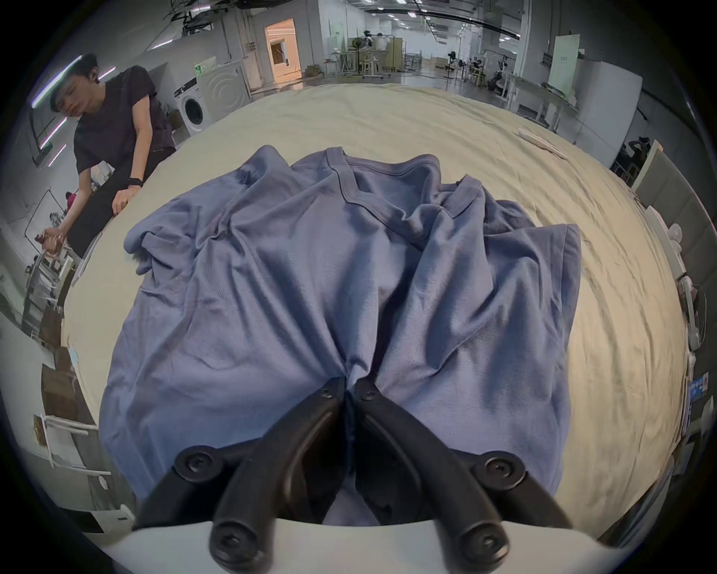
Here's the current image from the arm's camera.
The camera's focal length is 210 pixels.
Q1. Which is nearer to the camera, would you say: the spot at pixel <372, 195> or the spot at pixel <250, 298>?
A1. the spot at pixel <250, 298>

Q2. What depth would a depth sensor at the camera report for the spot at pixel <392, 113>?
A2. 33.0 centimeters

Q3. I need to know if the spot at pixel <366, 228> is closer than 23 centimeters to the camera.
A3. yes

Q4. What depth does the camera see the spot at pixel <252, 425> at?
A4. 9.8 centimeters

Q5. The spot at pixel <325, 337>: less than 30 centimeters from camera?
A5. yes

